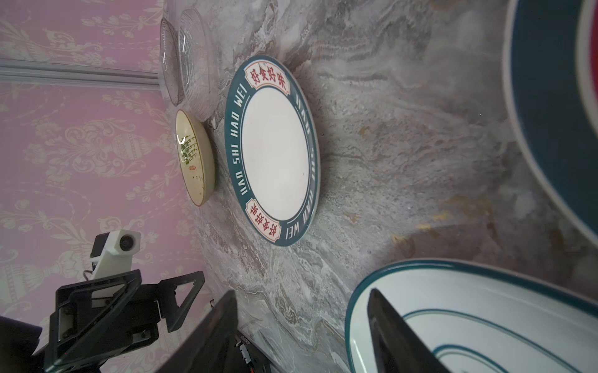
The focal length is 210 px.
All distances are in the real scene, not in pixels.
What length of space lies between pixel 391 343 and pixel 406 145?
0.314 feet

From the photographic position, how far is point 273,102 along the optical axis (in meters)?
0.206

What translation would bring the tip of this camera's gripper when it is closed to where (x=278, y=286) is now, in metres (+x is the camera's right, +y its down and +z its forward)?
(-0.029, 0.082, 0.190)

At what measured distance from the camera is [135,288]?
8.20 inches

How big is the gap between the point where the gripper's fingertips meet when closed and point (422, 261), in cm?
6.8

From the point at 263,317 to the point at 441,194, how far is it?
1.126ft

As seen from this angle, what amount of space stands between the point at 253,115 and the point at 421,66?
0.178m

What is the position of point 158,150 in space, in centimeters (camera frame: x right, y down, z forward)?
(-47.5, -9.8, 70.0)

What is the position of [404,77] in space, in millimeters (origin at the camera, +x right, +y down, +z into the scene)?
(58, -55, 118)

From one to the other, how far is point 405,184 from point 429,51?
6.7cm

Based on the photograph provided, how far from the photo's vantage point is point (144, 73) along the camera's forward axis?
69.1cm

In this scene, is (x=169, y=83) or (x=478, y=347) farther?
(x=169, y=83)

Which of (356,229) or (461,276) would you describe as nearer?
(461,276)

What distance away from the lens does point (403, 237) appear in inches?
5.34

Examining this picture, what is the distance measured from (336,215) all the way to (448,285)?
3.37 inches

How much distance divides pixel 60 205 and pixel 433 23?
832 millimetres

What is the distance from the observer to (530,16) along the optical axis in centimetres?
7.1

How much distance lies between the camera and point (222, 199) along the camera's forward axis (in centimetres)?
40.1

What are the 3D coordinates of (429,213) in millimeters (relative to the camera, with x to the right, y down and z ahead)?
(74, 17, 120)

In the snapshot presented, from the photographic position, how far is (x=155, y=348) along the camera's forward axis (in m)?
0.597

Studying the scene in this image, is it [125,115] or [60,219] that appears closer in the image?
[60,219]

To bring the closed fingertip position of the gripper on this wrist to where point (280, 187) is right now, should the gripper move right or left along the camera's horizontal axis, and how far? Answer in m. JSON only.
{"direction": "left", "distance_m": 0.021}

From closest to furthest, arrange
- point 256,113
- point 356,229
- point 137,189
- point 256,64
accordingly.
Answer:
point 356,229 → point 256,64 → point 256,113 → point 137,189

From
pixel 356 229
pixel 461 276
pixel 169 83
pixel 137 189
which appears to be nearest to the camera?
pixel 461 276

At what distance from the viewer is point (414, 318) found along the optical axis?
0.445ft

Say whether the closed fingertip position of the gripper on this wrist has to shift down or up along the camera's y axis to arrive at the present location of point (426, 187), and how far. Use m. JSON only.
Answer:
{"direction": "up", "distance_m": 0.047}

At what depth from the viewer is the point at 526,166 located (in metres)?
0.088
